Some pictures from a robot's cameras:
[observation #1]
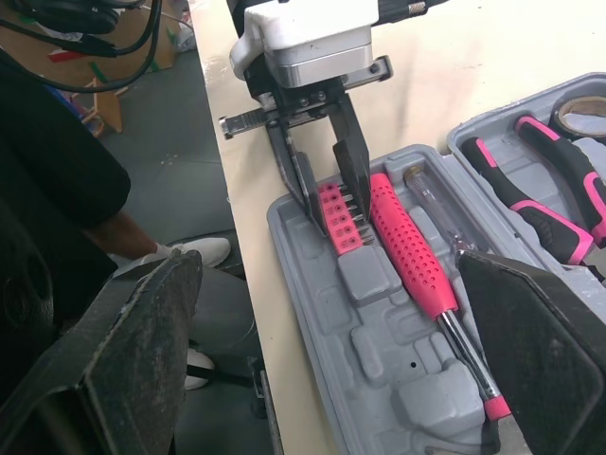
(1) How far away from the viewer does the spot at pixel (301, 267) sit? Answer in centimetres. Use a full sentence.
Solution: Along the camera's viewing axis, the spot at pixel (301, 267) is 23.2 cm out.
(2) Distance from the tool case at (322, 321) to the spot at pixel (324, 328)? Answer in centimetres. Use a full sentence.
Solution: Measured point to point, the spot at pixel (324, 328) and the tool case at (322, 321) are 0.4 cm apart.
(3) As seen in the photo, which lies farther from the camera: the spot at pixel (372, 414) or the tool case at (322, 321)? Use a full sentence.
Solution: From the camera's viewpoint, the farther of the spot at pixel (372, 414) and the tool case at (322, 321) is the tool case at (322, 321).
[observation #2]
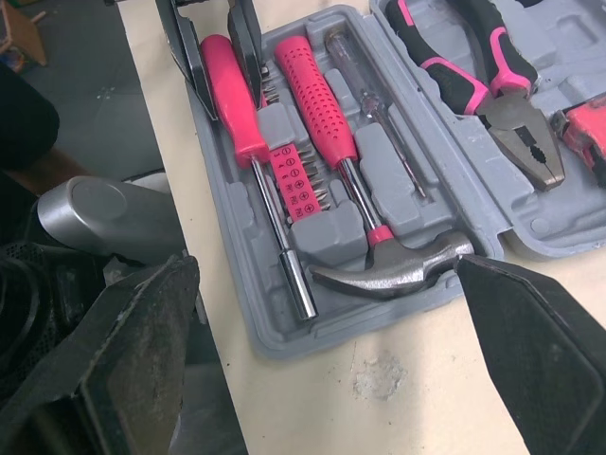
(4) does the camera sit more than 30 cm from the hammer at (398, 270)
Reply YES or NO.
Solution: NO
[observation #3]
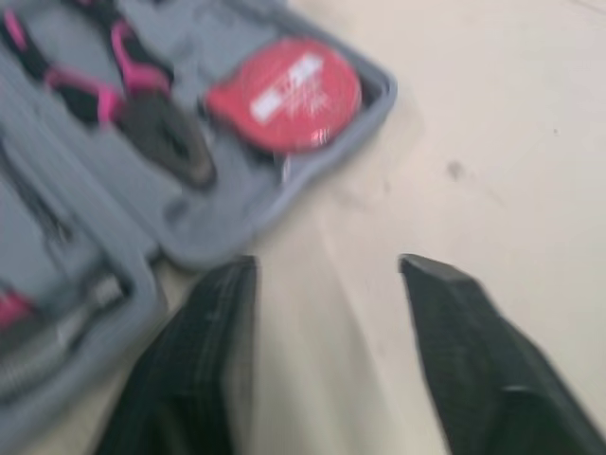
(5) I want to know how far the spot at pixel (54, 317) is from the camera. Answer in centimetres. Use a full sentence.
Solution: Relative to the camera, the spot at pixel (54, 317) sits at a depth of 12.7 cm.
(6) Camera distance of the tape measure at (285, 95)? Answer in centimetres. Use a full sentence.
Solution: The distance between the lens and the tape measure at (285, 95) is 17.3 cm.
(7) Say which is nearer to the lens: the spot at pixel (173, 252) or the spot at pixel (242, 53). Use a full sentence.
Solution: Between the spot at pixel (173, 252) and the spot at pixel (242, 53), the one closer to the camera is the spot at pixel (173, 252).
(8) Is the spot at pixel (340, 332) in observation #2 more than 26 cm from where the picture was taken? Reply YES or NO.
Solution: NO
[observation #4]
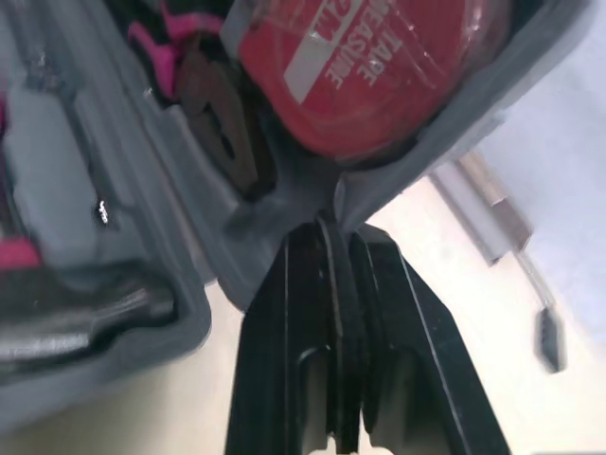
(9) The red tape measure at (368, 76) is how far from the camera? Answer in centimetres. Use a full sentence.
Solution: By my estimate, the red tape measure at (368, 76) is 8.0 cm from the camera.
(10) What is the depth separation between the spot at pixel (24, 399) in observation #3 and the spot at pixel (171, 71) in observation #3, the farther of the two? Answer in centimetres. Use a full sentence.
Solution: Measured from the camera, the spot at pixel (171, 71) in observation #3 sits behind the spot at pixel (24, 399) in observation #3 by 7.6 cm.
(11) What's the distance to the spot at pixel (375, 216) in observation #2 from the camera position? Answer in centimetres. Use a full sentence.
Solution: The camera sees the spot at pixel (375, 216) in observation #2 at a depth of 19.1 cm.
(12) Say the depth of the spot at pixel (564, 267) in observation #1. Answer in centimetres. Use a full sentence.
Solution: The z-distance from the camera to the spot at pixel (564, 267) in observation #1 is 19.2 cm.
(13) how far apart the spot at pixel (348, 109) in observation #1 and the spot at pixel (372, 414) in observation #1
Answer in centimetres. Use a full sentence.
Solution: In the real scene, the spot at pixel (348, 109) in observation #1 and the spot at pixel (372, 414) in observation #1 are separated by 16.4 cm, point to point.
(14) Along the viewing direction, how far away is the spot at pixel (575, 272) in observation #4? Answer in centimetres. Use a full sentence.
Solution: The spot at pixel (575, 272) in observation #4 is at a depth of 51.7 cm.
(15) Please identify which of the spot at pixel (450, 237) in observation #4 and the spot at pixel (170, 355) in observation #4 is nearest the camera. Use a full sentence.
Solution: Of the spot at pixel (450, 237) in observation #4 and the spot at pixel (170, 355) in observation #4, the shallower in depth is the spot at pixel (170, 355) in observation #4.
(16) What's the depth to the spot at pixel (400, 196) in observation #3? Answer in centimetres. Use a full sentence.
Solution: The distance between the lens and the spot at pixel (400, 196) in observation #3 is 17.5 cm.
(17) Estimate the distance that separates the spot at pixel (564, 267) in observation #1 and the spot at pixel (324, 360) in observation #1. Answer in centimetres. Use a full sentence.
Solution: The vector from the spot at pixel (564, 267) in observation #1 to the spot at pixel (324, 360) in observation #1 has a length of 13.5 cm.
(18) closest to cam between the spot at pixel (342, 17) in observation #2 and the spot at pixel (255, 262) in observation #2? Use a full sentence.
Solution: Between the spot at pixel (342, 17) in observation #2 and the spot at pixel (255, 262) in observation #2, the lens is nearest to the spot at pixel (255, 262) in observation #2.
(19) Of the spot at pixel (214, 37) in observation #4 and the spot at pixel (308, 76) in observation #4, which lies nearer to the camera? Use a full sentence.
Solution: Between the spot at pixel (214, 37) in observation #4 and the spot at pixel (308, 76) in observation #4, the one more in the foreground is the spot at pixel (308, 76) in observation #4.
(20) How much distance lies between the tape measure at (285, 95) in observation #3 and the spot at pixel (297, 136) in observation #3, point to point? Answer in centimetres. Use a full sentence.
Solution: The real-world distance between the tape measure at (285, 95) in observation #3 and the spot at pixel (297, 136) in observation #3 is approximately 2.4 cm.
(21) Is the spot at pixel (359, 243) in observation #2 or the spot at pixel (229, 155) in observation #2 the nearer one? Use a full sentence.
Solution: Measured from the camera, the closer of the spot at pixel (359, 243) in observation #2 and the spot at pixel (229, 155) in observation #2 is the spot at pixel (359, 243) in observation #2.
